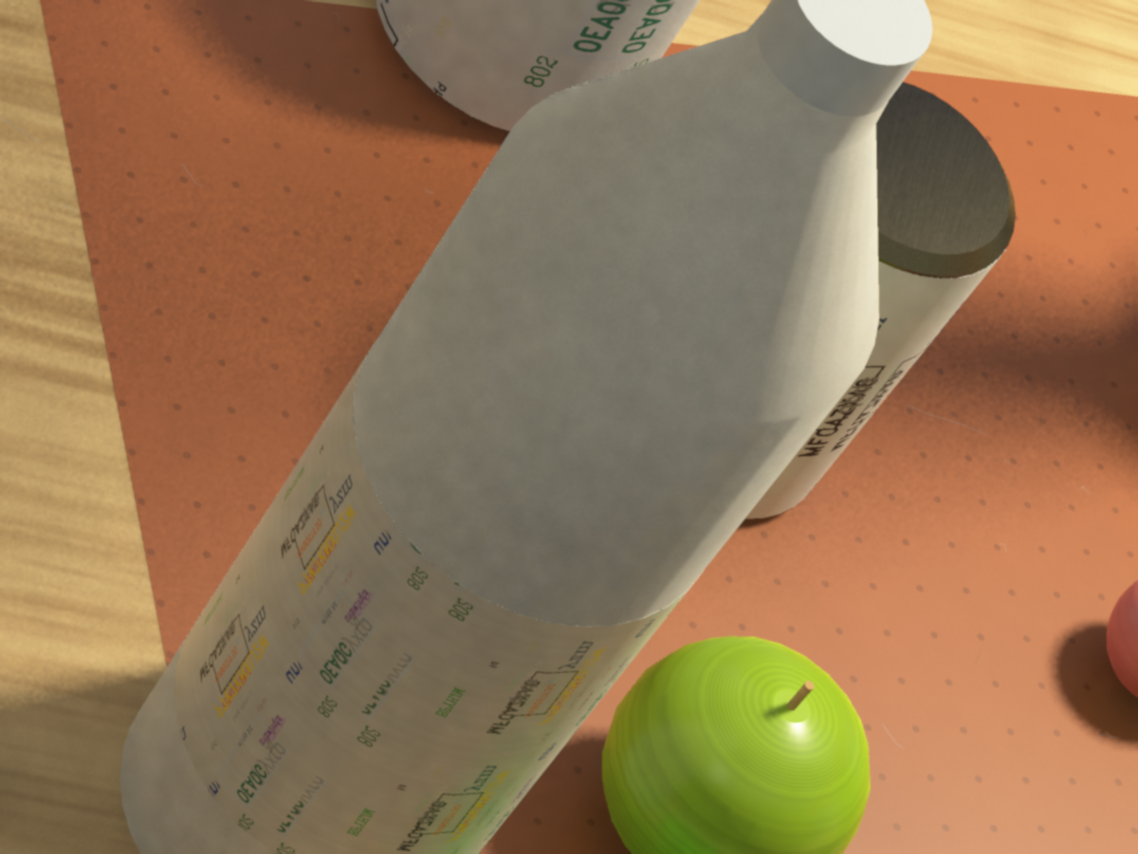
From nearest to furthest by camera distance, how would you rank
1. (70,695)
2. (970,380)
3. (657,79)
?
(657,79) → (70,695) → (970,380)

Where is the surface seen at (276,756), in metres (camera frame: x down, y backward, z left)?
(0.075, -0.927, 0.067)

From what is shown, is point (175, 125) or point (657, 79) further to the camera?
point (175, 125)

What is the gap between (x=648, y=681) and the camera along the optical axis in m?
1.021

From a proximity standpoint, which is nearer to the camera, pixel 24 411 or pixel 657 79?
pixel 657 79

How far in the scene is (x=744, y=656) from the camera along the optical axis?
1.018 m

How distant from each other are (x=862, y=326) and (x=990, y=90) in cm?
45.9

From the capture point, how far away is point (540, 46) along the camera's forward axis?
1141mm

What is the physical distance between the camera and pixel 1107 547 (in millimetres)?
1180

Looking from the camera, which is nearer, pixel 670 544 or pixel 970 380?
pixel 670 544

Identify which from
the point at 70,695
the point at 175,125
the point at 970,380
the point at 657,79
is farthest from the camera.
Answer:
the point at 970,380

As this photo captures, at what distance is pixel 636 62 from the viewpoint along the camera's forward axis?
1158 mm

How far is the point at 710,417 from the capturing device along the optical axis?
0.814 m

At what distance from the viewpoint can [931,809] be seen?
1094mm

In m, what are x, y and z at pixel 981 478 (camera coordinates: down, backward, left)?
(0.015, -1.175, -0.119)

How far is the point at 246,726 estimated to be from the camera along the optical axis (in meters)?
0.931

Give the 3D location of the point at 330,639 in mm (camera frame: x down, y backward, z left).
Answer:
(47, -897, 53)

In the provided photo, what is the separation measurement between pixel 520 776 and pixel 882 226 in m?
0.190

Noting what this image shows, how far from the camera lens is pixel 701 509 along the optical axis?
2.766ft

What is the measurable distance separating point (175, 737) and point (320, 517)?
94mm

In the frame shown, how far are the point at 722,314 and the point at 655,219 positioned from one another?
23 mm

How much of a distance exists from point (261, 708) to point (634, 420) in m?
0.151

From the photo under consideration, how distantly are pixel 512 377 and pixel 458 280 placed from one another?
2.6 centimetres
